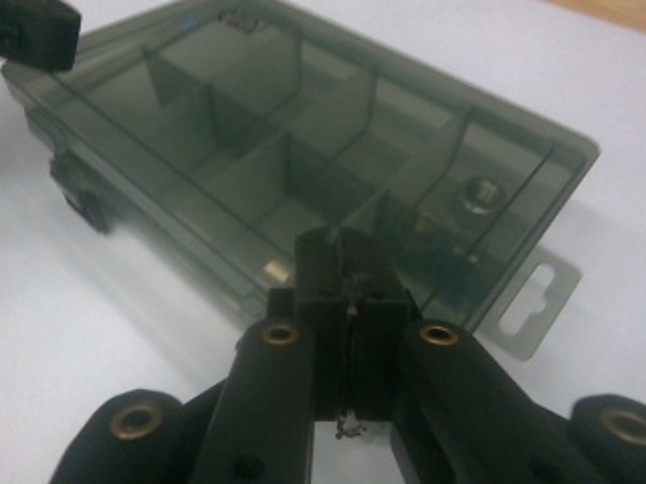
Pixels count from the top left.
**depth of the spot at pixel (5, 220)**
19.6 cm

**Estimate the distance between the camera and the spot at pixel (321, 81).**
24.6 cm

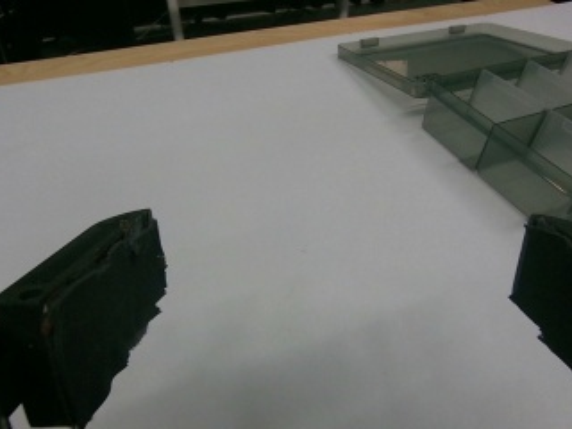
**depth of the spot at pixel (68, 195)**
25.3 cm

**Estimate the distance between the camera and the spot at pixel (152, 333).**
18.7 cm

